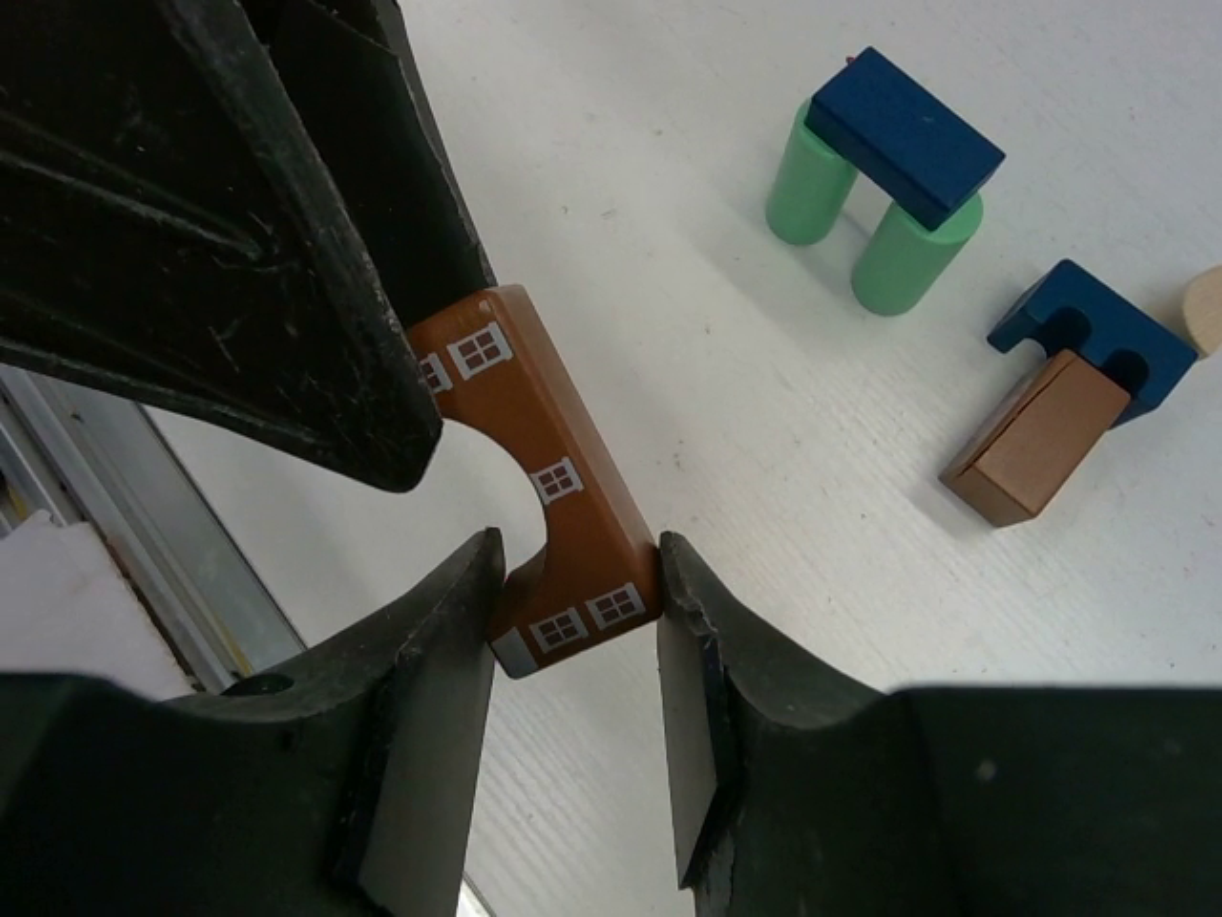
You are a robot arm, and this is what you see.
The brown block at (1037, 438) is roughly 3 cm across.
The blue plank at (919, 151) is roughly 3 cm across.
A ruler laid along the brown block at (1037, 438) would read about 6 cm.
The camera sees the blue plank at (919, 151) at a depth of 24 cm.
